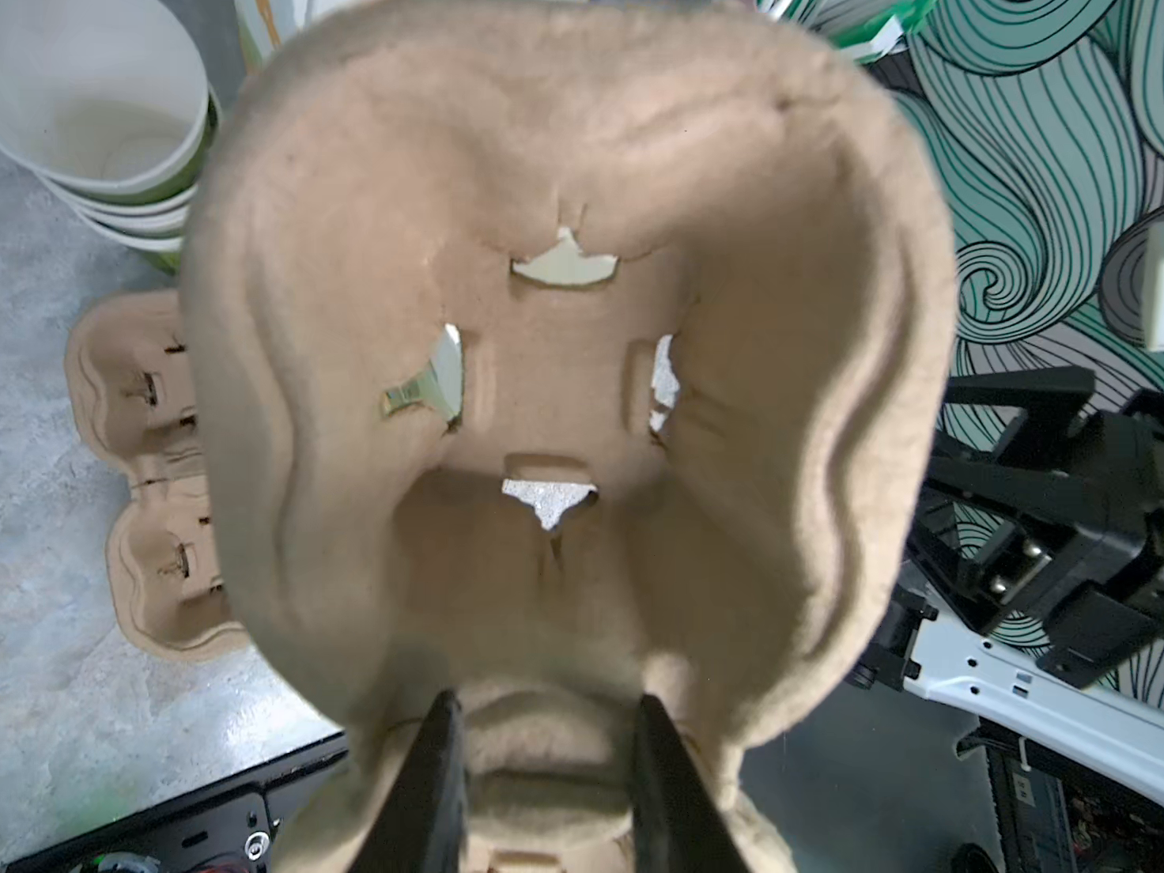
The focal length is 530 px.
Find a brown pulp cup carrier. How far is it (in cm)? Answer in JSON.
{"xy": [125, 353], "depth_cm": 34.4}
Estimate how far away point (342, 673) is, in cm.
8.7
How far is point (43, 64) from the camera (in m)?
0.242
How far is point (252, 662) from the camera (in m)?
0.398
